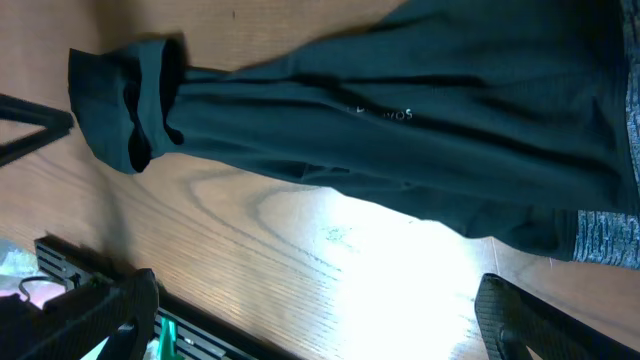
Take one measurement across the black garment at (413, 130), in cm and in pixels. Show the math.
True size ≈ 49.2 cm
Endpoints: (82, 130), (625, 130)
Size in pixels = 625 - 82 = 543 px
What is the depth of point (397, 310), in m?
0.286
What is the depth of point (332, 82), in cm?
26.0
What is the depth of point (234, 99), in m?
0.298
